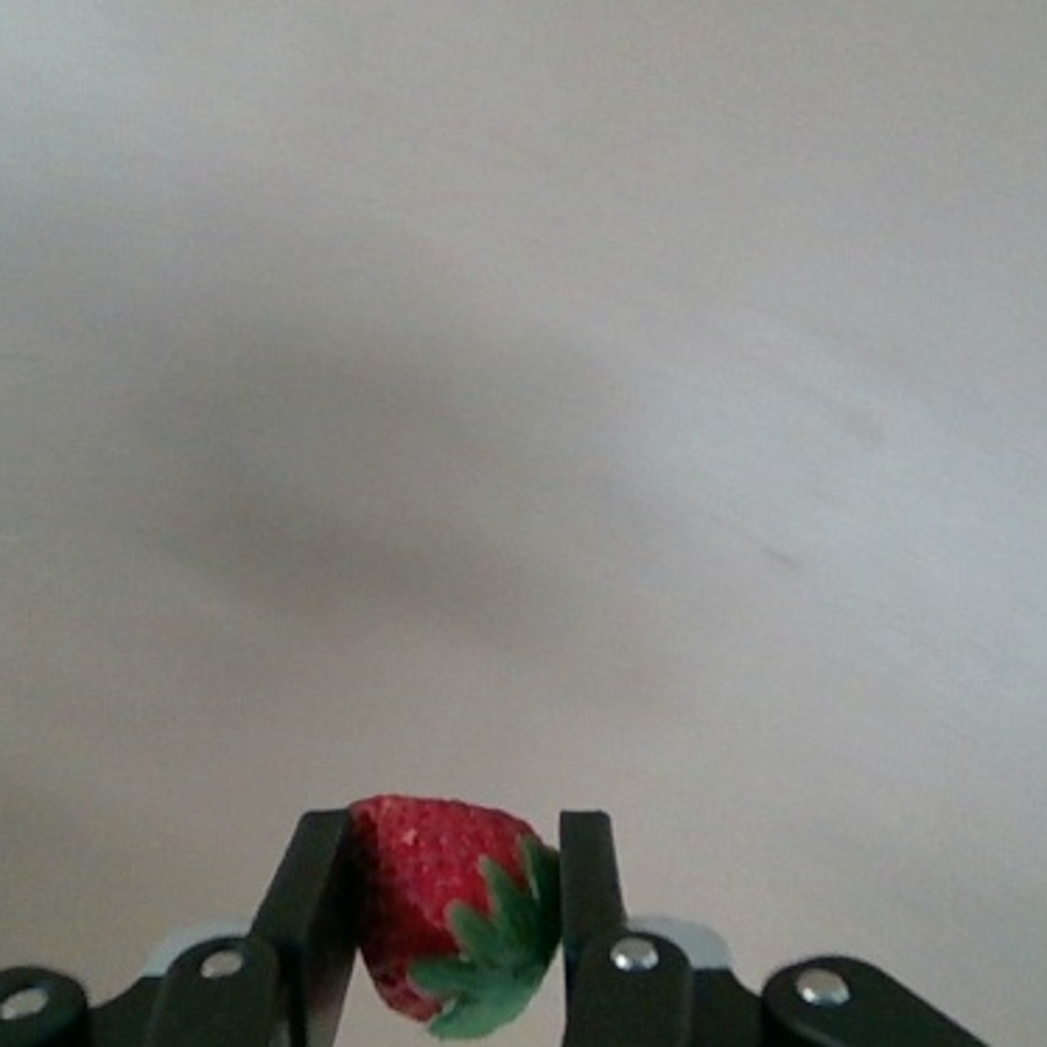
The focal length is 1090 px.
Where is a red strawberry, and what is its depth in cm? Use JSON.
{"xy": [460, 880], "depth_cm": 13.9}
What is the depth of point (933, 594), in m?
0.33
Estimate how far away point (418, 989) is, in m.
0.14
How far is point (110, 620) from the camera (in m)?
0.34
